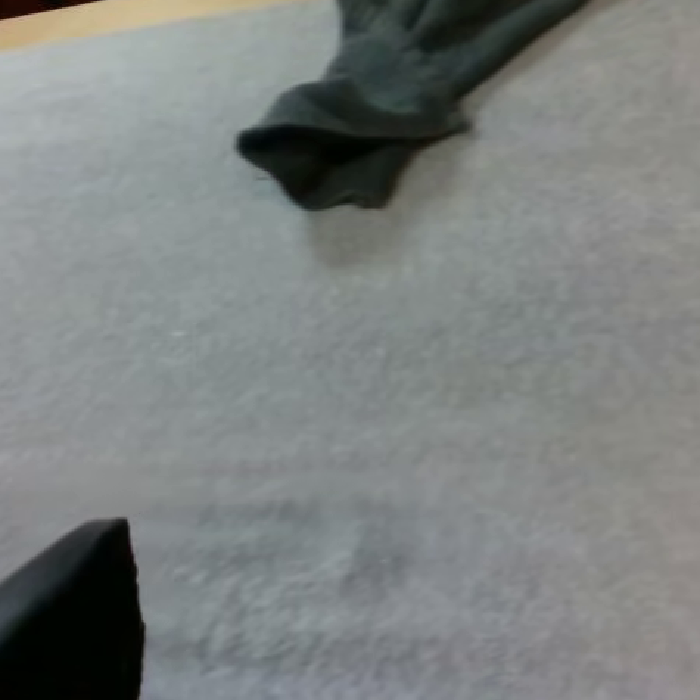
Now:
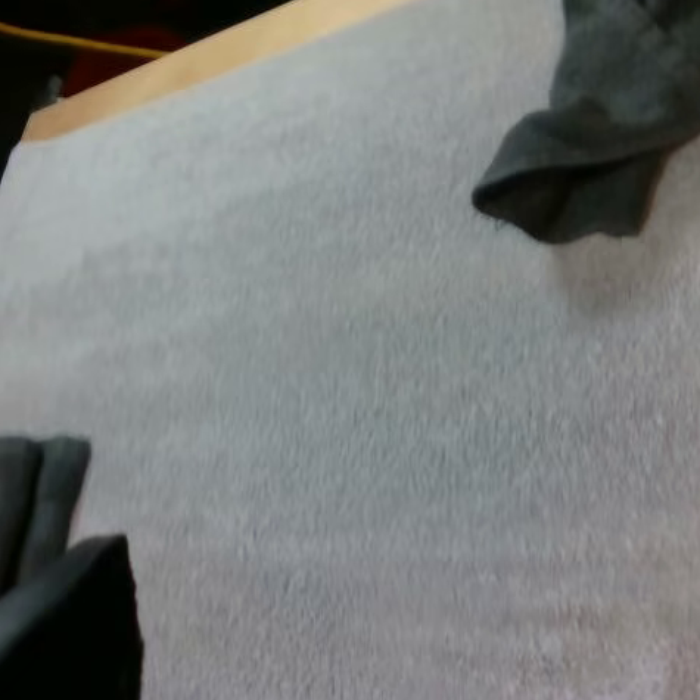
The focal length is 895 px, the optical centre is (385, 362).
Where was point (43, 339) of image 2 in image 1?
out of view
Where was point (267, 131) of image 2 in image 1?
[40, 98]
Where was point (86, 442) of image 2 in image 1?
out of view
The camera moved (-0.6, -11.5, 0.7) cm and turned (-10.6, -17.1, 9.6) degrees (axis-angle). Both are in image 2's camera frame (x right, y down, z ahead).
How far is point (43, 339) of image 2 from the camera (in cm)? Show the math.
In image 1: out of view, so can't triangulate
Estimated depth ≈ 70.3 cm
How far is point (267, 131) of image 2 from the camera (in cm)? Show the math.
In image 1: (40, 98)
Lens distortion: small
Corrected for the turn = (40, 98) rotated by (10.6, 17.1, -9.6) degrees = (258, -26)
Parallax in y = -26 - 131 = -157 px
Pixels from centre = -26 - 362 = -388 px
Depth = (focal length · move down - pixels from centre · move ahead) / parallax = (895 · (-11.5) - (-388) · 0.7) / (-157) = (-10292.5 - (-271.6)) / (-157) = -10020.9 / (-157) = 63.8 cm
